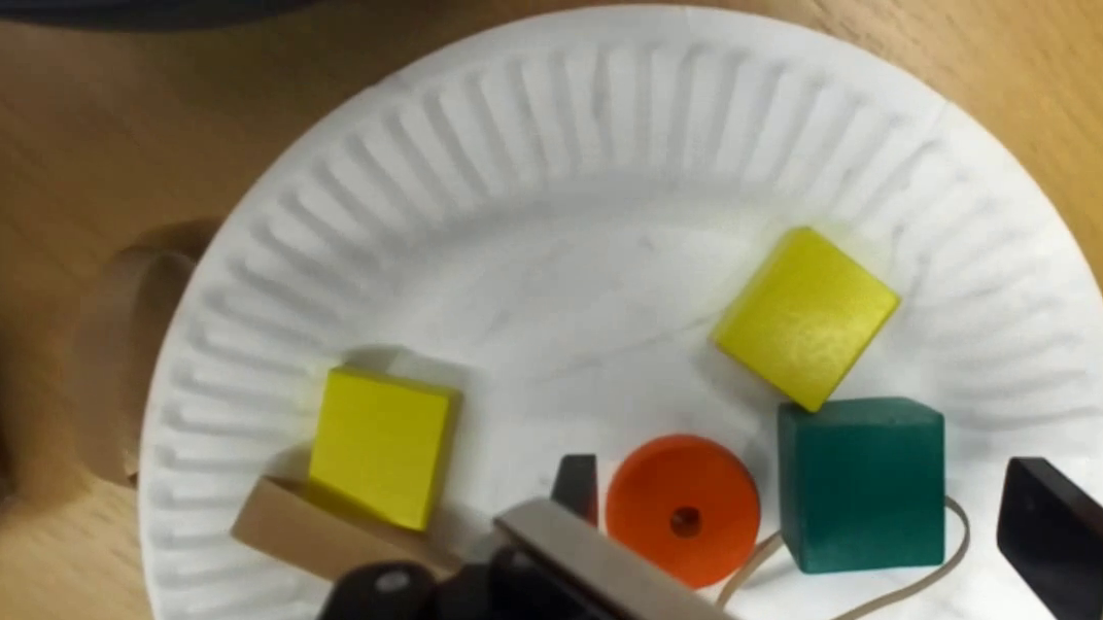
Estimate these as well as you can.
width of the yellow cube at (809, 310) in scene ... 0.028 meters.
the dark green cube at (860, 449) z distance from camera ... 0.160 meters.
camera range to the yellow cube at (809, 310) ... 0.162 meters.
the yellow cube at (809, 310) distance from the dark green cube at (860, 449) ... 0.031 meters.
